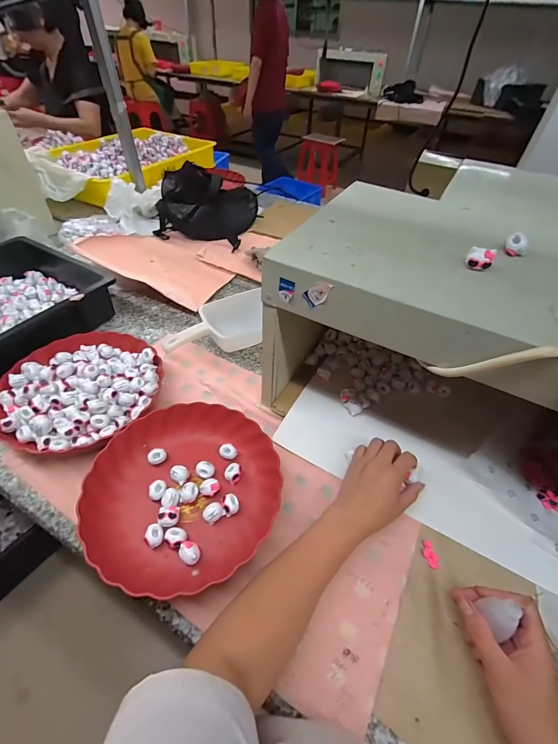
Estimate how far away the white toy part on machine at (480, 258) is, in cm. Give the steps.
Opposite edges: (465, 258), (495, 258)
Real size ≈ 3.3 cm
Size in pixels = 495 - 465 = 30 px
Focal length ≈ 320 px
Depth = focal length * real size / size in pixels = 320 * 3.3 / 30 = 35.2 cm
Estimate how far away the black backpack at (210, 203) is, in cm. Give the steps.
Opposite edges: (158, 201), (257, 216)
Real size ≈ 30.1 cm
Size in pixels = sqrt((257 - 158)^2 + (216 - 201)^2) = 100 px
Depth = focal length * real size / size in pixels = 320 * 30.1 / 100 = 96.3 cm
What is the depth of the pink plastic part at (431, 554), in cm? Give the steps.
Opposite edges: (422, 541), (437, 569)
Real size ≈ 4.0 cm
Size in pixels = sqrt((437 - 422)^2 + (569 - 541)^2) = 32 px
Depth = focal length * real size / size in pixels = 320 * 4.0 / 32 = 40.0 cm
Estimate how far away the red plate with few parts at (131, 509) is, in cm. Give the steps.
Opposite edges: (76, 504), (281, 504)
Real size ≈ 27.5 cm
Size in pixels = 281 - 76 = 205 px
Depth = focal length * real size / size in pixels = 320 * 27.5 / 205 = 42.9 cm
